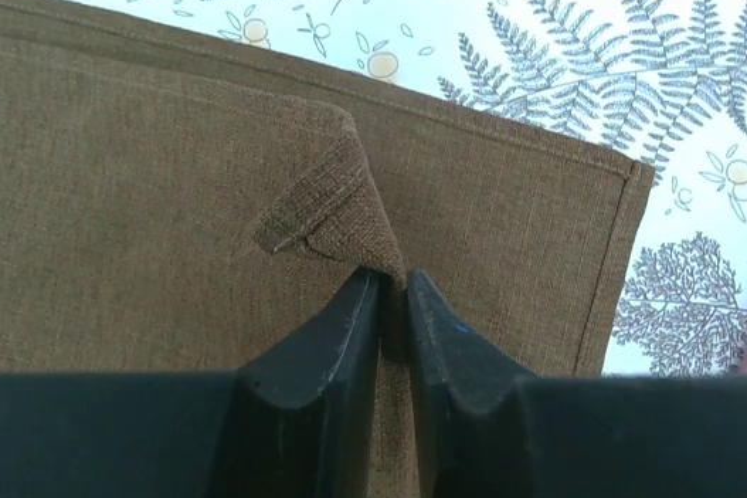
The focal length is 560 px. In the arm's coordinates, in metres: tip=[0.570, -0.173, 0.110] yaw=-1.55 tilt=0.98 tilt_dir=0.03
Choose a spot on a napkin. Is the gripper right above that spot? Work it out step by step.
Napkin: pixel (139, 180)
Where the gripper would land: (392, 281)
Gap right in the image ~ -0.105 m
Gap up in the image ~ 0.038 m
Image right, in the arm's axes = (cos(yaw), sin(yaw)) = (cos(-1.55), sin(-1.55)) = (0.021, -1.000)
Image up, in the arm's axes = (-sin(yaw), cos(yaw)) = (1.000, 0.021)
Move = gap right * image right + gap up * image up = -0.105 * (0.021, -1.000) + 0.038 * (1.000, 0.021) = (0.036, 0.106) m
New position = tip + move = (0.570, -0.173) + (0.036, 0.106) = (0.606, -0.067) m
Distance to move = sqrt(0.036**2 + 0.106**2) = 0.112 m
Lined up (within 0.02 m)? 0.112 >= 0.02, so no
